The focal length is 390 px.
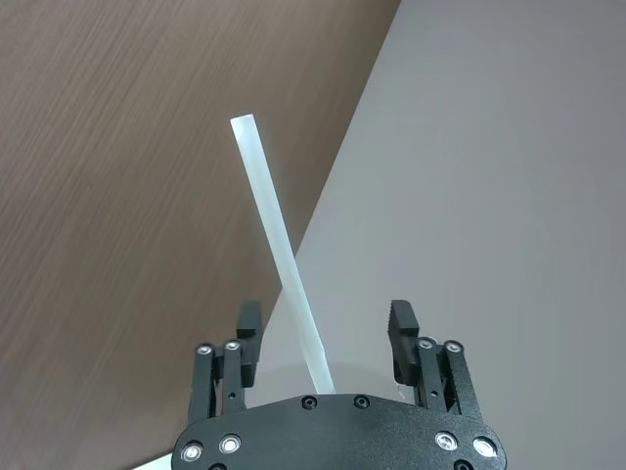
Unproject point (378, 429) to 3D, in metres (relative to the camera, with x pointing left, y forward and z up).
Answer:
(-0.021, 0.124, -0.063)

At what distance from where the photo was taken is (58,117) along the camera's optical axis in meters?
0.297

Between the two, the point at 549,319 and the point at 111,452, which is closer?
the point at 111,452

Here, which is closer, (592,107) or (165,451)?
(165,451)

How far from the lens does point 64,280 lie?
1.145 ft

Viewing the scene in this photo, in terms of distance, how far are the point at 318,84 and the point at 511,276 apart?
0.512 meters

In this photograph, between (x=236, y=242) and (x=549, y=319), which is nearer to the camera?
(x=236, y=242)

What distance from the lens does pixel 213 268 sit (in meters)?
0.576

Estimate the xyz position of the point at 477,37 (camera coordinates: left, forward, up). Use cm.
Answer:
(-37.6, 86.5, 45.1)

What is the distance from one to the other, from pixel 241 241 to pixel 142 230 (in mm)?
217

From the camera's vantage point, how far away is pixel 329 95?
0.750 m

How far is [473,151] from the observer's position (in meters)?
0.808

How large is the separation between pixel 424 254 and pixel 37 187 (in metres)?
0.670

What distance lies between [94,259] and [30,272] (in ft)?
0.196

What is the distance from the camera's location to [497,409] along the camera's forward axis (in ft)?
2.271

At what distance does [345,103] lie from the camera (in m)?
0.841

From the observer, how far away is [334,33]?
2.217 feet

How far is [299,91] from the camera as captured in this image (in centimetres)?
63.6

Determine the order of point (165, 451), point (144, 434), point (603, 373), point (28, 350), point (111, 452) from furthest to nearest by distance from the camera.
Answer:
1. point (603, 373)
2. point (165, 451)
3. point (144, 434)
4. point (111, 452)
5. point (28, 350)

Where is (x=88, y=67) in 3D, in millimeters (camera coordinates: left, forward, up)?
(179, 305, 136)

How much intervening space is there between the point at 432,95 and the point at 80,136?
0.756 metres

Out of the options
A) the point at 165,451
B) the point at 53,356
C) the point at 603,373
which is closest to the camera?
the point at 53,356

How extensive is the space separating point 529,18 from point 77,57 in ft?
3.017
